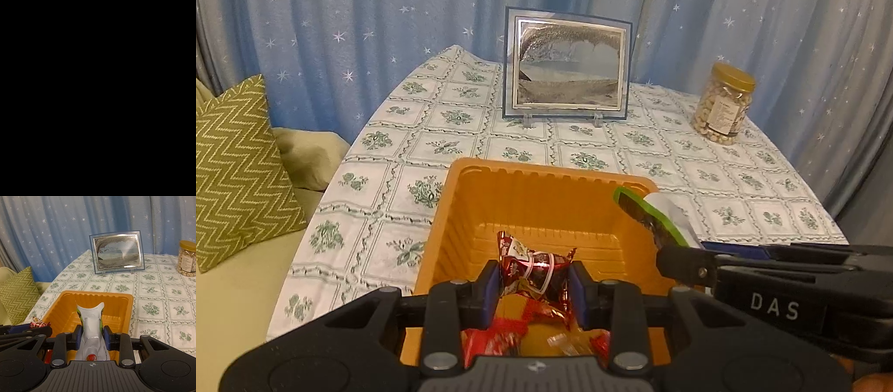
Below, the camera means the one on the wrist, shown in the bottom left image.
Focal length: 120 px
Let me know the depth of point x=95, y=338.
~11 centimetres.
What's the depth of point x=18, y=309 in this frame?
~80 centimetres.
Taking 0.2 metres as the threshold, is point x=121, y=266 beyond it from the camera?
Yes.
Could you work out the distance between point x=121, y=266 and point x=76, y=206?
~50 centimetres.
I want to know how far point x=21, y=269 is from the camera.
~104 centimetres.
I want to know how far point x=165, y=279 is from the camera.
~42 centimetres.
